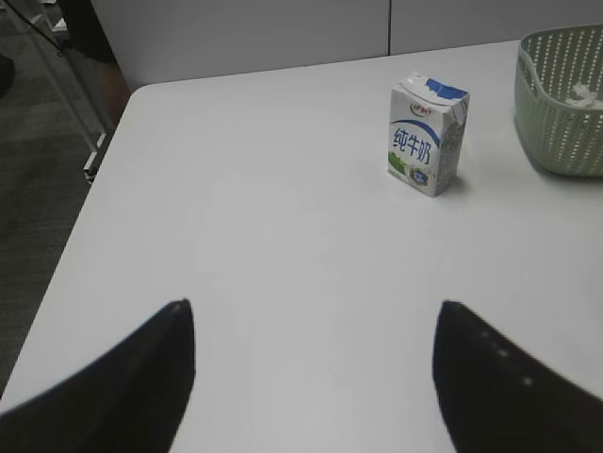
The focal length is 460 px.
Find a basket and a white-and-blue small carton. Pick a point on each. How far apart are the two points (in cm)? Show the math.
Basket: at (563, 106), depth ≈ 42.3 cm
White-and-blue small carton: at (427, 137), depth ≈ 43.5 cm
Offset across the image ≈ 12.3 cm
Depth offset = 43.5 − 42.3 = 1.2 cm
Distance = √(offset across the image² + depth offset²) = √(12.3² + 1.2²) = 12.4 cm
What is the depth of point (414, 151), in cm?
46.1
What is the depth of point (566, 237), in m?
0.44
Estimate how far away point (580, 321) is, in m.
0.38
